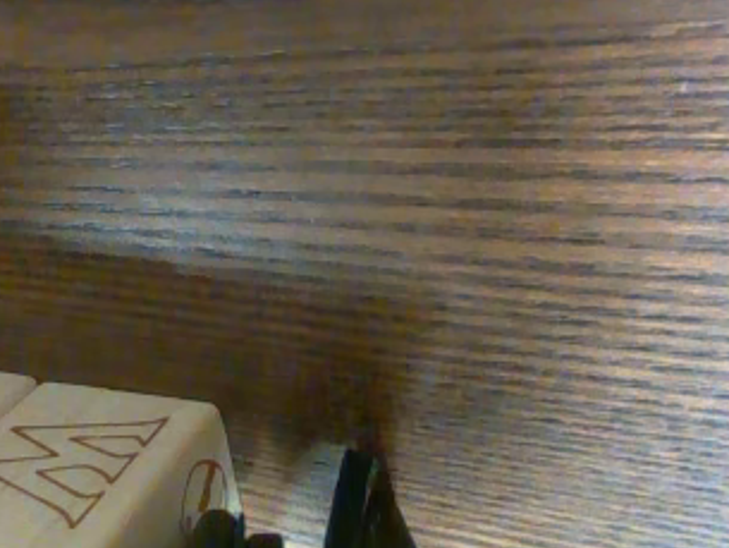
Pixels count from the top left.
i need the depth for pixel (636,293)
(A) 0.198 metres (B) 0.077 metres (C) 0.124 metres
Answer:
(B) 0.077 metres
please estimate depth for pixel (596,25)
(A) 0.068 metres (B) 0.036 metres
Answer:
(A) 0.068 metres
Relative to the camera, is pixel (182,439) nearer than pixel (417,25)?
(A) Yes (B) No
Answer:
(B) No
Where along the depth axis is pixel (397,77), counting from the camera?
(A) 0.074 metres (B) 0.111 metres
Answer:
(A) 0.074 metres
